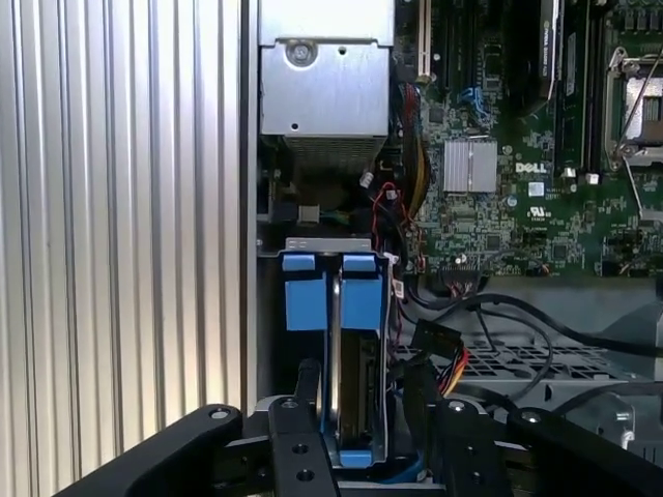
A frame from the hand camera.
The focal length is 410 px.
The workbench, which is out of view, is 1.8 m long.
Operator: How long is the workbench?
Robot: The workbench is 1.8 m long.
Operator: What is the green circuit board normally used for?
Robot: Connecting a computer's components
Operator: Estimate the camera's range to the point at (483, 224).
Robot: The point at (483, 224) sits about 0.348 m away.
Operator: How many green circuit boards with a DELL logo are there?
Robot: One
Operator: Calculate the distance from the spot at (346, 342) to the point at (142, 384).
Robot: I get 0.243 m.
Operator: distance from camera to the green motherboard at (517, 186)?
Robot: Somewhere near 0.347 m.
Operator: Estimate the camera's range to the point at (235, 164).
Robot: About 0.363 m from the camera.
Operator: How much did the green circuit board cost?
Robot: I can't tell the circuit board's price from the photo.
